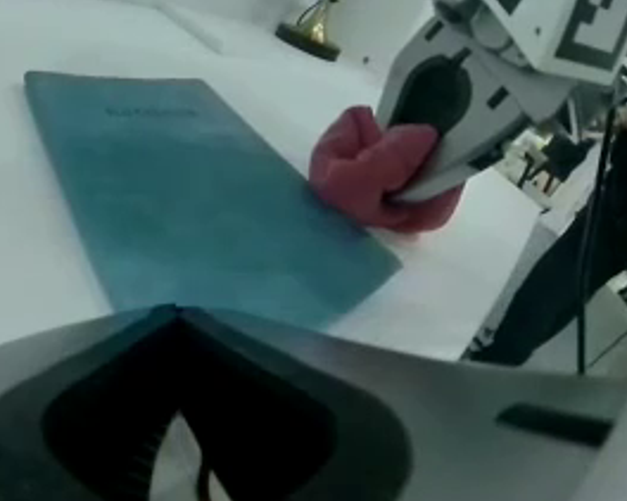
[request] Give me the range from the camera to the small brass ornament at (319, 5).
[reply] 560 millimeters, roughly.
[request] Am I right that the blue notebook at (200, 193) is closer to the camera than the red cloth at (369, 165), or not?
[reply] yep
[request] Say the depth of the spot at (184, 10).
[reply] Estimated at 464 millimeters.
[request] depth from camera for the spot at (184, 65)
[reply] 310 millimeters, roughly.
[request] Find the distance between the spot at (184, 243) and the camera.
[reply] I'd estimate 147 millimeters.
[request] Tell me the distance from the camera to the spot at (255, 74).
[reply] 384 millimeters or so.
[request] Which of the spot at (160, 103) and the spot at (112, 200) is at the greater distance from the camera?
[reply] The spot at (160, 103), it's more distant.
[request] Give me the depth of the spot at (27, 184).
[reply] That's 122 millimeters.
